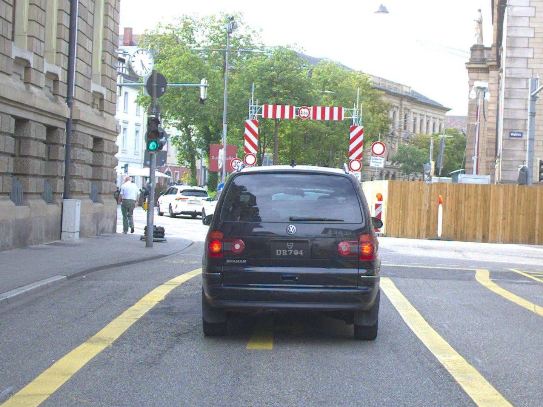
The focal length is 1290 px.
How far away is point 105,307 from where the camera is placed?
52.2 ft

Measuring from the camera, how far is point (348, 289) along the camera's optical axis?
39.5ft

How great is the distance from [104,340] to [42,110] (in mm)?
15568

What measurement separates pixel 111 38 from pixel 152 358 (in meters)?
26.4

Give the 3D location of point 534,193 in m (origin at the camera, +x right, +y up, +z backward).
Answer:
(8.93, 0.33, -43.79)

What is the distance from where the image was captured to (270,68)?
79.7 meters

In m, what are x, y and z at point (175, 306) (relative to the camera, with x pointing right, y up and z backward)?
(-1.21, -1.29, -16.38)

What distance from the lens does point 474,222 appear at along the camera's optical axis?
145 ft

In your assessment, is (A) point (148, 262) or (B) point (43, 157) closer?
(A) point (148, 262)

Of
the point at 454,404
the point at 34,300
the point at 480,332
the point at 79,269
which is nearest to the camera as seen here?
the point at 454,404

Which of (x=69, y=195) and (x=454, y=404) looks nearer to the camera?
(x=454, y=404)

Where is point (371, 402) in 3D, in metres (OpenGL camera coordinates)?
(0.71, -1.41, -9.21)

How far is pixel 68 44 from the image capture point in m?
31.1

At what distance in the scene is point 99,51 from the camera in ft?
111

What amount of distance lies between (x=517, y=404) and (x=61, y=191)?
875 inches

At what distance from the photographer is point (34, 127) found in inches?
1089

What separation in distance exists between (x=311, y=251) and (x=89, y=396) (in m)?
3.28

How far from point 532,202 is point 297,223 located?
3292 cm

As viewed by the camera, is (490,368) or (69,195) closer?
(490,368)

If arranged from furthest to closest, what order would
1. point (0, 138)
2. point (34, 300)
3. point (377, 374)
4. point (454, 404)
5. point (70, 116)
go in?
point (70, 116), point (0, 138), point (34, 300), point (377, 374), point (454, 404)

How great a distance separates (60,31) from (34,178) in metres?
4.88

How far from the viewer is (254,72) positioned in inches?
3105

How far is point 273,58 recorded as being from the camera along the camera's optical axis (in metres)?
79.2
